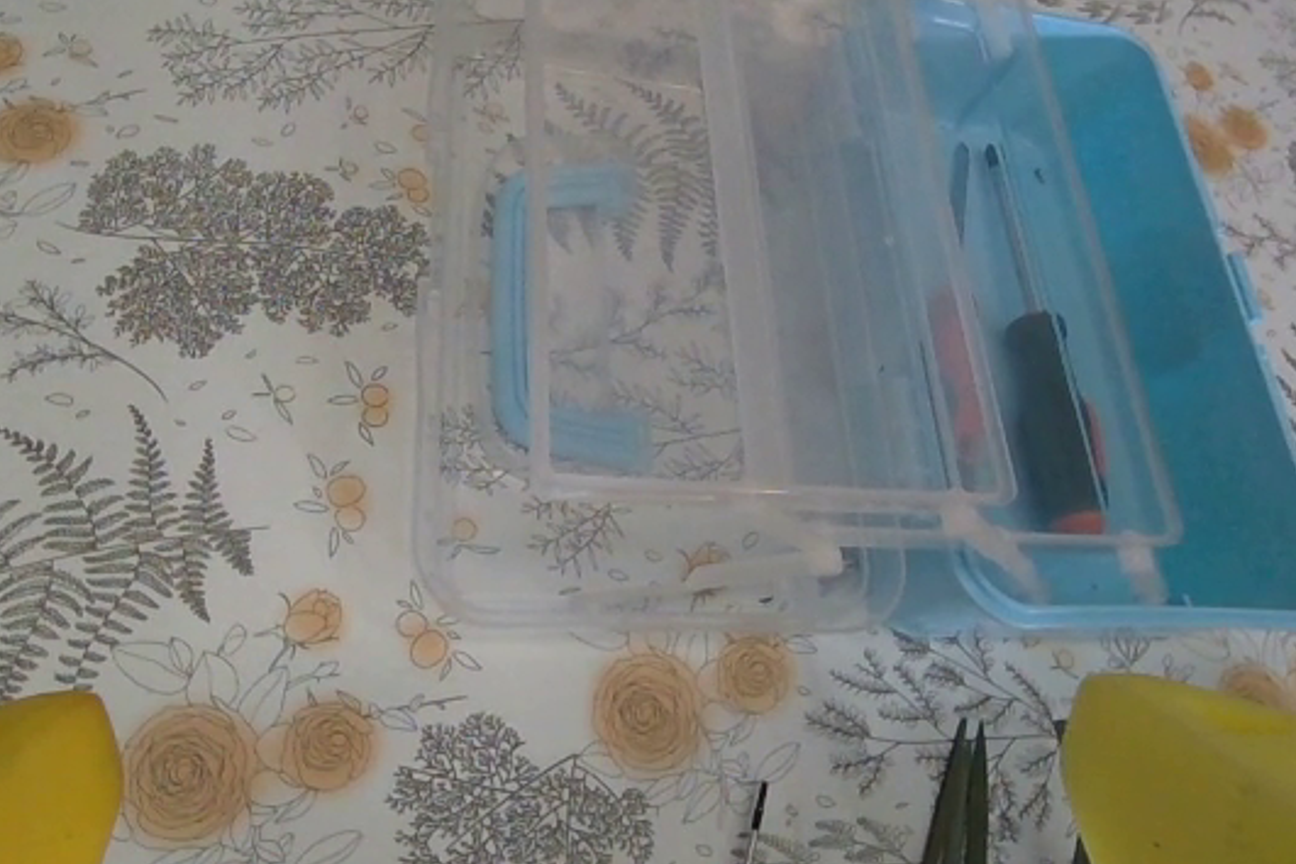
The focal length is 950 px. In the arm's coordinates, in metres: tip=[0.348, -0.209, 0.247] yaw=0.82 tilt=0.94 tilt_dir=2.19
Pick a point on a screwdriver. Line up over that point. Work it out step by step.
Screwdriver: pixel (1060, 438)
Where the gripper would land: (396, 819)
Gap right in the image: about 0.260 m
Gap up in the image: about 0.142 m
Image right, in the arm's axes = (cos(yaw), sin(yaw)) = (cos(0.82), sin(0.82)) = (0.682, 0.731)
Image up, in the arm's axes = (-sin(yaw), cos(yaw)) = (-0.731, 0.682)
Move = gap right * image right + gap up * image up = 0.260 * (0.682, 0.731) + 0.142 * (-0.731, 0.682) = (0.074, 0.287) m
Goal = tip + move = (0.348, -0.209) + (0.074, 0.287) = (0.422, 0.078) m
Length of the move = sqrt(0.074^2 + 0.287^2) = 0.296 m
Lined up before moving (within 0.02 m)? 0.296 >= 0.02, so no
